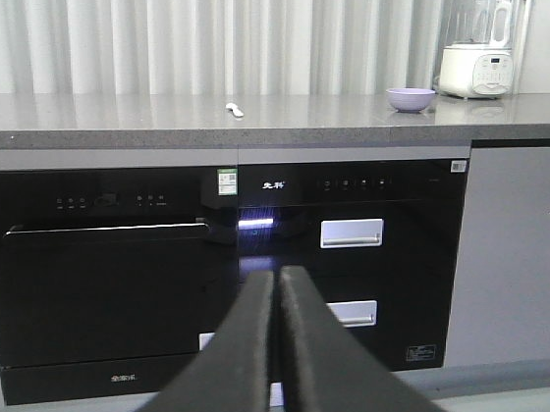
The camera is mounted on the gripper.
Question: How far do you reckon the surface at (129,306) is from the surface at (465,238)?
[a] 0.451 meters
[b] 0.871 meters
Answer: [b] 0.871 meters

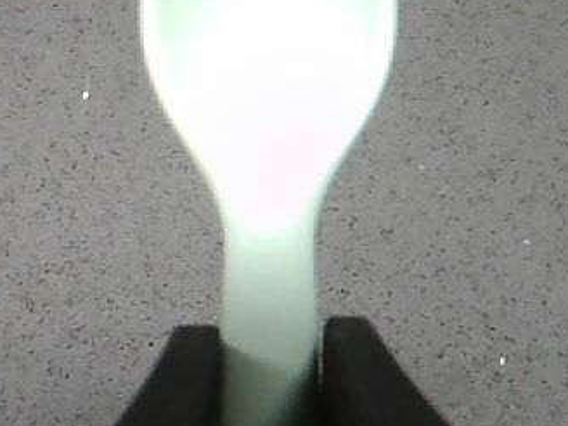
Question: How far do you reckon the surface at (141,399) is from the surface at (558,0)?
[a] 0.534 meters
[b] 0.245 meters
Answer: [a] 0.534 meters

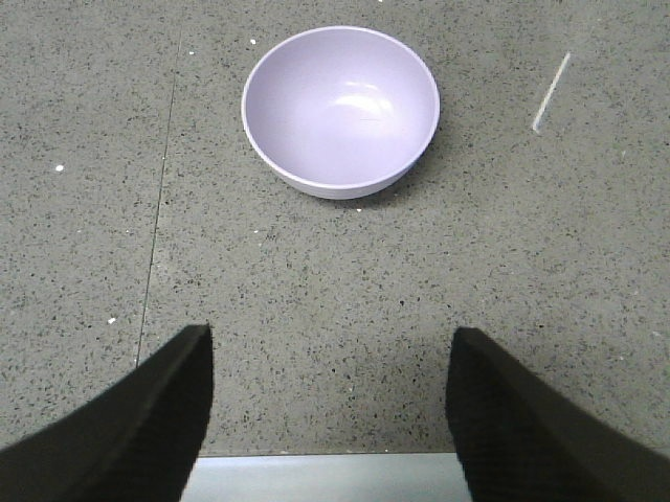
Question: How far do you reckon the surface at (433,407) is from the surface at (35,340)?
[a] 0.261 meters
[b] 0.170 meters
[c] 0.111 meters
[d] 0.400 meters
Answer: [a] 0.261 meters

